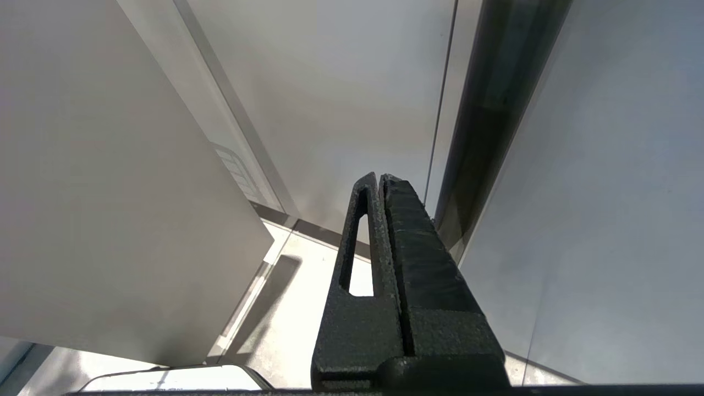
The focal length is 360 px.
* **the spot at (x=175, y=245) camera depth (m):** 0.501
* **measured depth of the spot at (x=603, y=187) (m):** 0.243
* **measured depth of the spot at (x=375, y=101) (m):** 0.379
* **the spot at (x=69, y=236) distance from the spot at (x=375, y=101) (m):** 0.344
